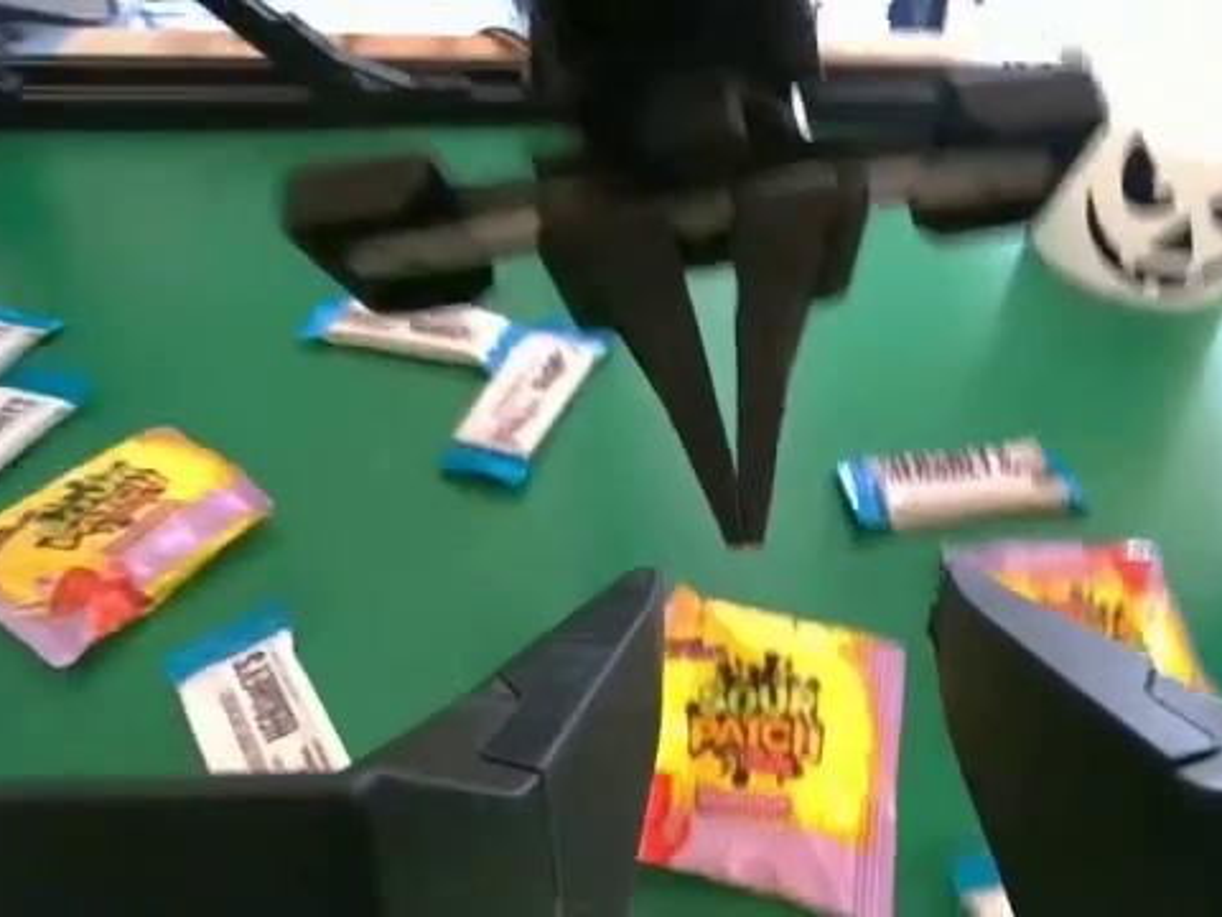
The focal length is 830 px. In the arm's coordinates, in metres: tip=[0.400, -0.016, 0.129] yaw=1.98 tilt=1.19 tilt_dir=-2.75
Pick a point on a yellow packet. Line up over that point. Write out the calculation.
Yellow packet: pixel (80, 559)
Where the gripper would land: below the image
Error right in the image ≈ -0.208 m
Error up in the image ≈ 0.098 m
Image right, in the arm's axes = (cos(yaw), sin(yaw)) = (cos(1.98), sin(1.98)) = (-0.398, 0.917)
Image up, in the arm's axes = (-sin(yaw), cos(yaw)) = (-0.917, -0.398)
Move = error right × image right + error up × image up = -0.208 × (-0.398, 0.917) + 0.098 × (-0.917, -0.398) = (-0.007, -0.230) m
Target = tip + move = (0.400, -0.016) + (-0.007, -0.230) = (0.393, -0.246) m
Length of the move = √((-0.007)² + (-0.230)²) = 0.230 m
Lined up before the move (within 0.02 m)? 0.230 ≥ 0.02, so no
